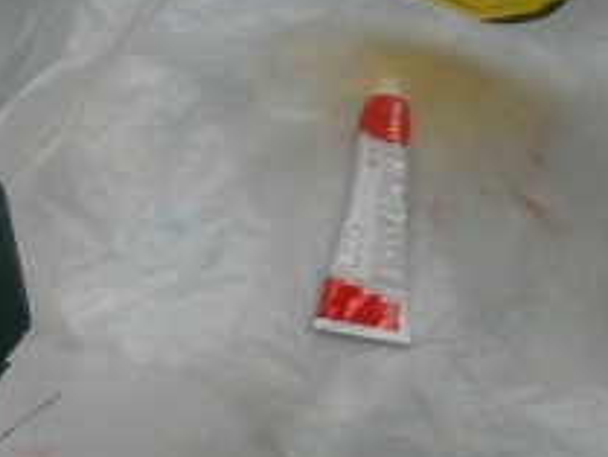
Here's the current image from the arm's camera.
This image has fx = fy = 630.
Which sits further from the lens, the small red-and-white tube at (373, 222) or point (434, 77)?

point (434, 77)

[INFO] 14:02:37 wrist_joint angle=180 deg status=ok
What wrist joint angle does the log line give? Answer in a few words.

180 degrees

Need depth of point (117, 152) from the camera. Use metres. Just the number.

0.261

Now find how far the small red-and-white tube at (373, 222) is from point (498, 272). Use metres. Just the number.

0.053

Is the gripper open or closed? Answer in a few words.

Can't tell from this view.

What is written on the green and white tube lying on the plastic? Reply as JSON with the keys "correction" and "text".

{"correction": "The tube is red and white, not green and white.", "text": "The writing is too blurry to read."}

Distance of point (498, 272) from the lens (metres)? Just the number.

0.245

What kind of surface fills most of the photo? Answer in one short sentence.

It is a wrinkled, whitish sheet that looks like plastic, with a few coloured stains.

